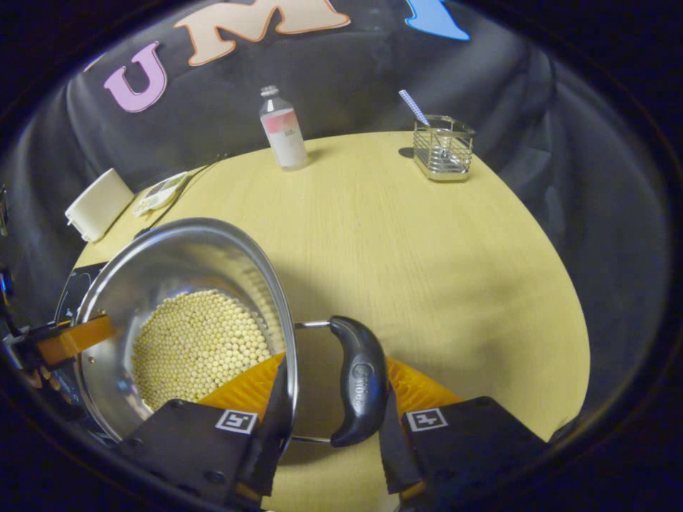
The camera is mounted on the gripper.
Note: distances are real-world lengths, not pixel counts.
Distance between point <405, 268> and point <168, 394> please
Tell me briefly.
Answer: The Euclidean distance from point <405, 268> to point <168, 394> measures 11.6 in.
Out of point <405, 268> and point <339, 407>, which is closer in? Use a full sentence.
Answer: The nearer to the camera, of point <405, 268> and point <339, 407>, is point <339, 407>.
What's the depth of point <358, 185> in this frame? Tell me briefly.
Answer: In camera coordinates, point <358, 185> has a depth of 13.6 in.
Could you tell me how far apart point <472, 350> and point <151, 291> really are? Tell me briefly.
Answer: The estimated distance from point <151, 291> to point <472, 350> is 13.8 in.
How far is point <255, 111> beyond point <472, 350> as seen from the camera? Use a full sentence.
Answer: The distance from the camera to point <255, 111> minus the distance to point <472, 350> comes out to 10.1 in.
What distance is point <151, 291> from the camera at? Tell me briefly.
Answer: The z-distance from the camera to point <151, 291> is 7.7 in.
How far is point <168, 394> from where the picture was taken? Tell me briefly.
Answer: The camera is separated from point <168, 394> by 5.3 in.
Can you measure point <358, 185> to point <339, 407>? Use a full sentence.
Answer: The real-world distance between point <358, 185> and point <339, 407> is approximately 13.1 in.
